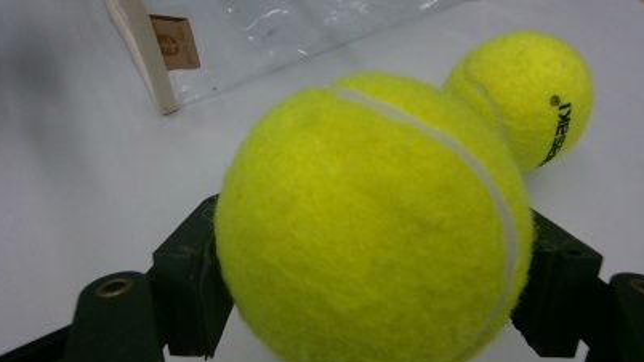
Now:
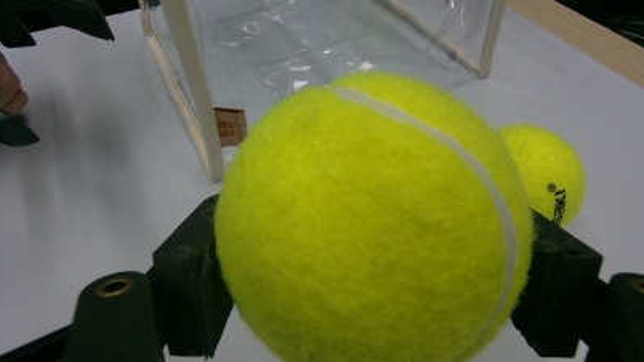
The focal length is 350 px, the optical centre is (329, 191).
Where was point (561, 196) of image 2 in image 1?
[566, 111]
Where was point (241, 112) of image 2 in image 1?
[184, 21]
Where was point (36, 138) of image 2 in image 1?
moved
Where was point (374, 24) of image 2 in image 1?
out of view
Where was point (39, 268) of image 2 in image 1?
out of view
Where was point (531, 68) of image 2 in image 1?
out of view
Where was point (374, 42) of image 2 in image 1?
out of view
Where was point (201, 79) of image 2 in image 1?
out of view
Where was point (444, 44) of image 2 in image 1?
out of view
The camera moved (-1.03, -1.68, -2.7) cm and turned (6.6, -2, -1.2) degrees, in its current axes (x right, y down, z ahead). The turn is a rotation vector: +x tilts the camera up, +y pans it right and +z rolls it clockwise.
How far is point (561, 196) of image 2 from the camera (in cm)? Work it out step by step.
Same point in image 1: (566, 111)
Lens distortion: small
With the camera's turn undone = (566, 111) rotated by (-6.6, 2, 1.2) degrees = (581, 156)
Shift in y = 156 - 196 = -40 px
Pixels from centre = 156 - 191 = -35 px
Depth = (focal length × move down - pixels from centre × move ahead) / shift = (350 × (-1.68) - (-35) × (-2.7)) / (-40) = (-588 - 94.5) / (-40) = -682.5 / (-40) = 17.1 cm
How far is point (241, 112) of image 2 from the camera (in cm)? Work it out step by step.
Same point in image 1: (184, 21)
Lens distortion: small
With the camera's turn undone = (184, 21) rotated by (-6.6, 2, 1.2) degrees = (207, 68)
Shift in y = 68 - 112 = -44 px
Pixels from centre = 68 - 191 = -123 px
Depth = (focal length × move down - pixels from centre × move ahead) / shift = (350 × (-1.68) - (-123) × (-2.7)) / (-44) = (-588 - 332.1) / (-44) = -920.1 / (-44) = 20.9 cm
